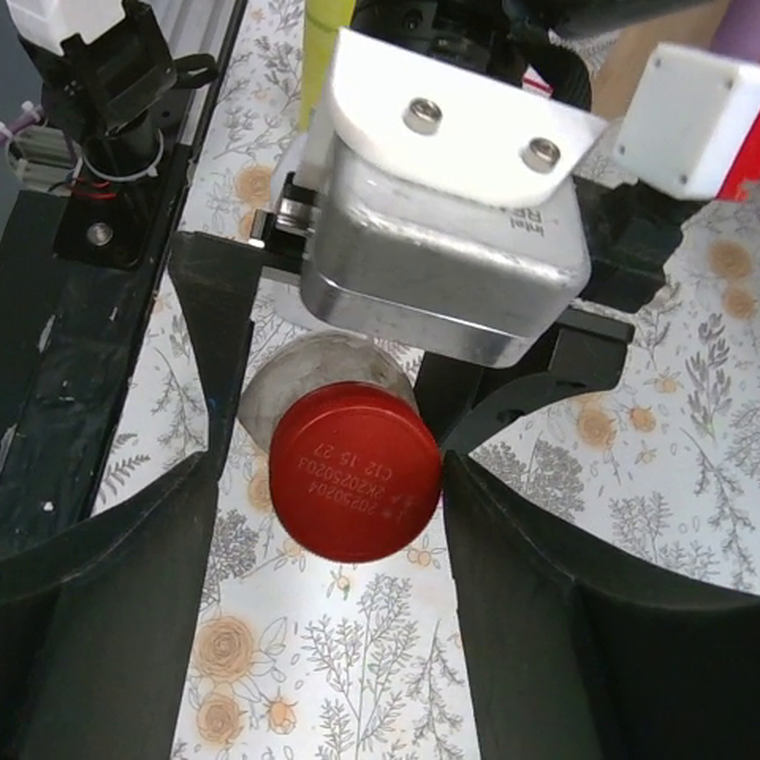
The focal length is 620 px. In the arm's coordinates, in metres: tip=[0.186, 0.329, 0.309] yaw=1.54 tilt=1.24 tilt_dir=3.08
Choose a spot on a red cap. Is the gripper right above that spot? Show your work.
Red cap: at (357, 466)
Spot straight below the gripper: (328, 466)
Offset right in the picture ≈ 0.006 m
Offset up in the picture ≈ -0.002 m
Picture right, in the arm's axes = (cos(yaw), sin(yaw)) = (cos(1.54), sin(1.54)) = (0.031, 1.000)
Picture up, in the arm's axes = (-sin(yaw), cos(yaw)) = (-1.000, 0.031)
Move = offset right · picture right + offset up · picture up = 0.006 · (0.031, 1.000) + (-0.002) · (-1.000, 0.031) = (0.002, 0.006) m
New position = tip + move = (0.186, 0.329) + (0.002, 0.006) = (0.188, 0.335) m
Length of the move = √(0.002² + 0.006²) = 0.006 m
Lined up (within 0.02 m)? 0.006 < 0.02, so yes
